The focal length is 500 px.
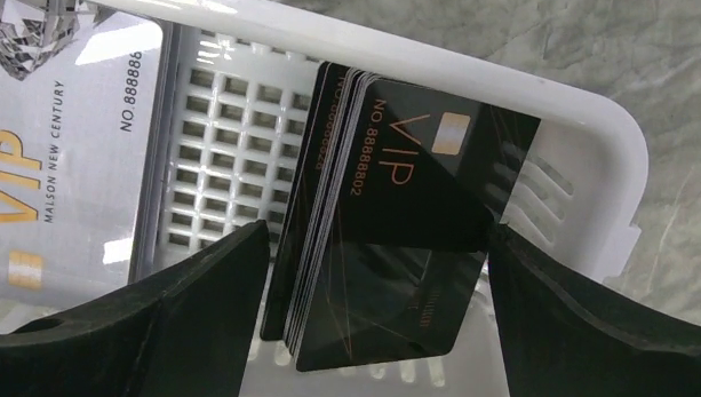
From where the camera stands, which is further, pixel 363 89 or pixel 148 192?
pixel 148 192

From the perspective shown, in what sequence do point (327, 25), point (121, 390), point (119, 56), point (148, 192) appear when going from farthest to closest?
1. point (148, 192)
2. point (119, 56)
3. point (327, 25)
4. point (121, 390)

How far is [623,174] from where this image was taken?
0.368 ft

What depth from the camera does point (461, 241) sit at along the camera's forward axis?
13.0 cm

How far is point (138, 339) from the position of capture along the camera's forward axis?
0.261 ft

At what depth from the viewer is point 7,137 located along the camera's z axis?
0.128 metres

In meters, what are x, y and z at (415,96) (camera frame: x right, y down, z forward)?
(0.015, -0.023, 0.110)

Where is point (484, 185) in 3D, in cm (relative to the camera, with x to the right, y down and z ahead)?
(3.4, -0.3, 12.3)

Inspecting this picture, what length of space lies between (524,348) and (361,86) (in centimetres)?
6.7

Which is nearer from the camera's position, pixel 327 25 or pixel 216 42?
pixel 327 25

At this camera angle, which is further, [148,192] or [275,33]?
[148,192]

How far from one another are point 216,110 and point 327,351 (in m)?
0.074

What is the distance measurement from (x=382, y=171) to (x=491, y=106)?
0.030 m

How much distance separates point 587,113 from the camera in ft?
0.350

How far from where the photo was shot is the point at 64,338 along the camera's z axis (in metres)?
0.066

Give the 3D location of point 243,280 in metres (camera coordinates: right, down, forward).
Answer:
(-0.027, 0.020, 0.128)

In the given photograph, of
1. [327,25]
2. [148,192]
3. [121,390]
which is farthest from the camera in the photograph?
[148,192]

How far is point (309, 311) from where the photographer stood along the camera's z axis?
132mm

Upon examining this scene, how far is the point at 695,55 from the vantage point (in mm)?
138

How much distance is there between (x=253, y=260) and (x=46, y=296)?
6.0 cm

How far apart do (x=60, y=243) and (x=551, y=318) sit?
125 millimetres

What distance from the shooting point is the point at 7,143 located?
12.8 cm

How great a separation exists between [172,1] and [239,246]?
5.8 centimetres
